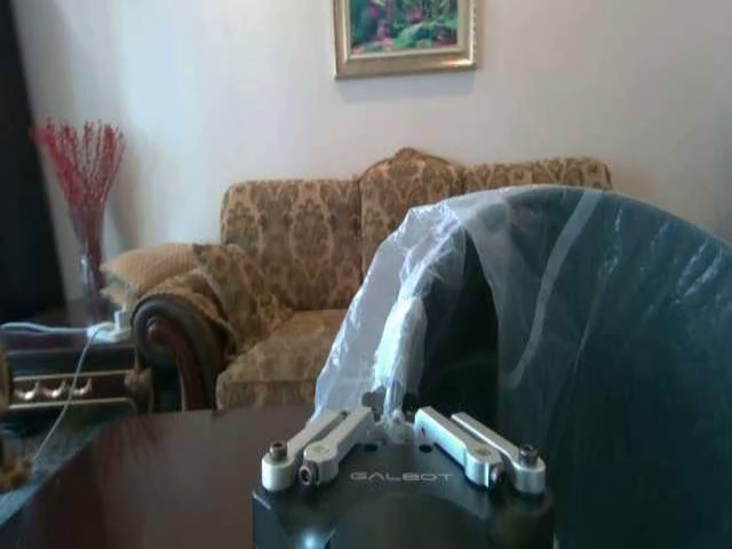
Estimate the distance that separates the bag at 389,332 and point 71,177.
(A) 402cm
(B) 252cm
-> B
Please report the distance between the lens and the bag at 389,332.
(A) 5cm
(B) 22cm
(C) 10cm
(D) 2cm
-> B
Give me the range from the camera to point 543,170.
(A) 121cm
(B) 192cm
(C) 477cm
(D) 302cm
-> B
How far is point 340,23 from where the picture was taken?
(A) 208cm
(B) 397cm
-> A
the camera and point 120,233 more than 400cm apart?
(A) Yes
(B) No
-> B
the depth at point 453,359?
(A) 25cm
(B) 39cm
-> A
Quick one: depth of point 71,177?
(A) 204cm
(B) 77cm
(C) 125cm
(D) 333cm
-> A
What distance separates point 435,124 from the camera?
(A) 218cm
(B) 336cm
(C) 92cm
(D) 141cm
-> A
